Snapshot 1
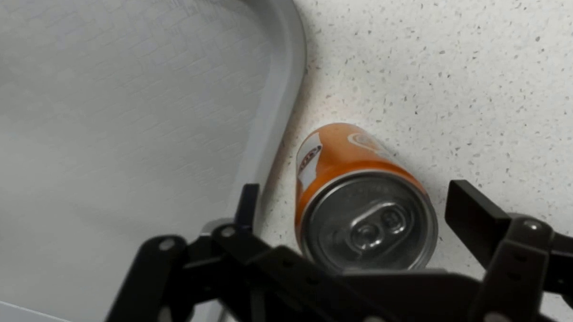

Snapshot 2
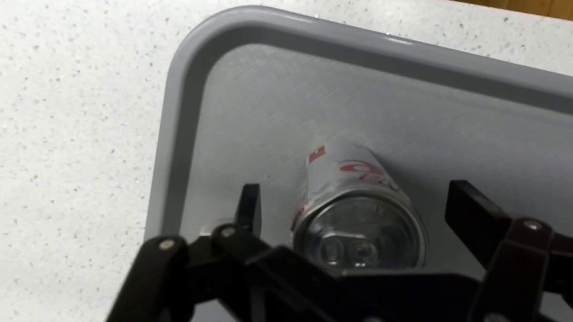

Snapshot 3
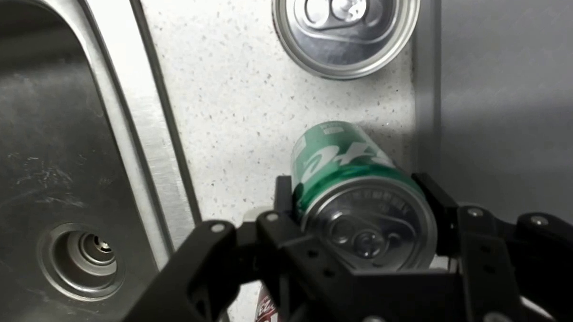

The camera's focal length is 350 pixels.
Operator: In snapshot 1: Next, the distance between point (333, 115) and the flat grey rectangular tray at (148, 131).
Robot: 12.3 centimeters
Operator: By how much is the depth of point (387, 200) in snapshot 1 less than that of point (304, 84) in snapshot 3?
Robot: 10.4 centimeters
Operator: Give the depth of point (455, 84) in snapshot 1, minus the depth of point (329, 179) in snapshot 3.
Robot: 8.2 centimeters
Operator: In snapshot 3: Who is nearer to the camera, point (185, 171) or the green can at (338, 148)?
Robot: The green can at (338, 148)
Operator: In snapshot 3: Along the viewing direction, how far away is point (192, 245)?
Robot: 10.9 centimeters
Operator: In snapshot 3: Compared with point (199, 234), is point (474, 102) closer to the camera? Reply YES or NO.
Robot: NO
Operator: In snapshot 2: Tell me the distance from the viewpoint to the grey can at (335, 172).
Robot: 15.6 centimeters
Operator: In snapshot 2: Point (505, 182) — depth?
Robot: 23.2 centimeters
